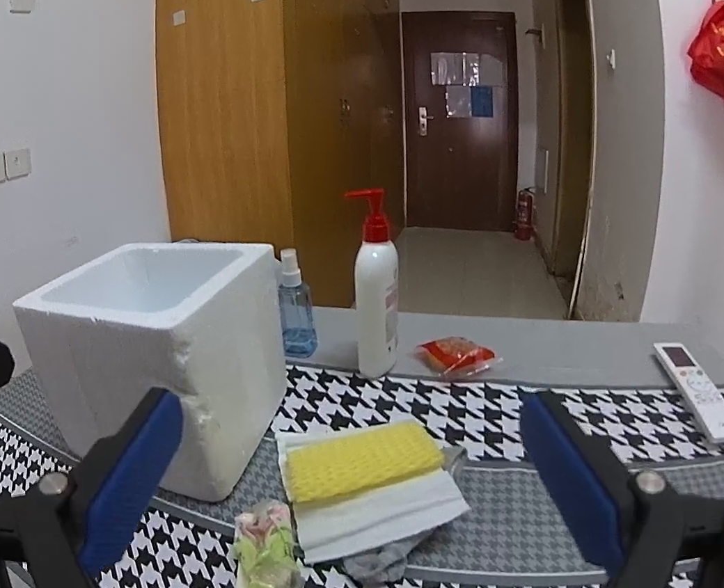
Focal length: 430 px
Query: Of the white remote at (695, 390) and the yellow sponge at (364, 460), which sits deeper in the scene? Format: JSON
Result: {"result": "white remote"}
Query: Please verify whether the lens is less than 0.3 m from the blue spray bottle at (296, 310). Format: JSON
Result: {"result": false}
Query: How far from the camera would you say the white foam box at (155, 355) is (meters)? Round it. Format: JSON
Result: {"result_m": 0.24}
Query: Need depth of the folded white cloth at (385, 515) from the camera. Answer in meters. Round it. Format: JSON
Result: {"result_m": 0.27}
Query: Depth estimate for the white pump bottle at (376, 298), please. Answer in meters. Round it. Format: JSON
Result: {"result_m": 0.43}
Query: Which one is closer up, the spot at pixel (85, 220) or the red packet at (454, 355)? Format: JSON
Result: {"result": "red packet at (454, 355)"}
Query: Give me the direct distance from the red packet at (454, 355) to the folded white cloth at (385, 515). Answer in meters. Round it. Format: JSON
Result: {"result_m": 0.23}
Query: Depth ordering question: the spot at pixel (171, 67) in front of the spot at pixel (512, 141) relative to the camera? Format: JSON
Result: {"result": true}
